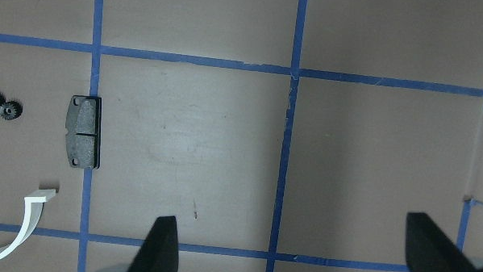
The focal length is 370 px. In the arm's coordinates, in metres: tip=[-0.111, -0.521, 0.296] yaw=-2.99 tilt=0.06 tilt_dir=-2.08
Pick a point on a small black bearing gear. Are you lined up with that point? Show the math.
Small black bearing gear: pixel (11, 110)
Spot straight below the gripper: (264, 118)
Error right in the picture ~ -0.301 m
Error up in the picture ~ 0.019 m
Picture right, in the arm's axes = (cos(yaw), sin(yaw)) = (cos(-2.99), sin(-2.99)) = (-0.989, -0.151)
Picture up, in the arm's axes = (-sin(yaw), cos(yaw)) = (0.151, -0.989)
Move = error right * picture right + error up * picture up = -0.301 * (-0.989, -0.151) + 0.019 * (0.151, -0.989) = (0.301, 0.027) m
New position = tip + move = (-0.111, -0.521) + (0.301, 0.027) = (0.190, -0.494) m
Length of the move = sqrt(0.301**2 + 0.027**2) = 0.302 m
Lined up (within 0.02 m)? 0.302 >= 0.02, so no
